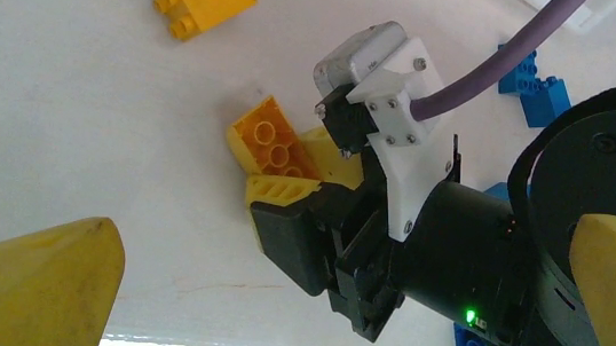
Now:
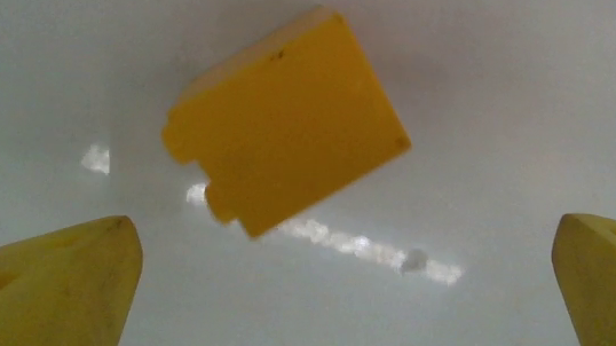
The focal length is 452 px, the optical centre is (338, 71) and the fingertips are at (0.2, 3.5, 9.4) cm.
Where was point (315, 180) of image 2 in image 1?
[224, 9]
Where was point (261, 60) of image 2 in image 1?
out of view
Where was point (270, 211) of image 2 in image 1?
[208, 18]
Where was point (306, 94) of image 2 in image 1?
out of view
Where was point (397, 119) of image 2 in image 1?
out of view
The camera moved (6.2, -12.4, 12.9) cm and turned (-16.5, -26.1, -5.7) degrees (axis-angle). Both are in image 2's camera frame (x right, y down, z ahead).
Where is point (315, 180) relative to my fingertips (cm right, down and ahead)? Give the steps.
In image 1: (224, 9)
Lens distortion: small
Corrected for the turn = (224, 9) rotated by (16.5, 26.1, 5.7) degrees = (448, -136)
Shift in y = -136 − 180 = -316 px
Pixels from centre = -136 − 71 = -207 px
Depth = (focal length × move down − pixels from centre × move ahead) ÷ shift = (452 × (-12.4) − (-207) × 12.9) ÷ (-316) = (-5604.8 − (-2670.3)) ÷ (-316) = -2934.5 ÷ (-316) = 9.3 cm
Right of the camera = (x − centre x) × depth ÷ focal length = (315 − 338) × 9.3 ÷ 452 = -0.5 cm
Down from the camera = (y − centre y) × depth ÷ focal length = (180 − 71) × 9.3 ÷ 452 = 2.2 cm
Offset = (right, down, depth) − fingertips = (-0.5, 2.2, 9.3) − (0.2, 3.5, 9.4) = (-0.7, -1.3, -0.1) cm
Would closing now pinch that exact spot? maybe
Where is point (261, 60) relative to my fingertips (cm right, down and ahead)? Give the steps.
In image 1: out of view, so can't triangulate
Depth ≈ 8.5 cm
Right of the camera = (x − centre x) × depth ÷ focal length = (261 − 338) × 8.5 ÷ 452 = -1.4 cm
Down from the camera = (y − centre y) × depth ÷ focal length = (60 − 71) × 8.5 ÷ 452 = -0.2 cm
Offset = (right, down, depth) − fingertips = (-1.4, -0.2, 8.5) − (0.2, 3.5, 9.4) = (-1.6, -3.7, -0.9) cm
Would closing now pinch that exact spot? no
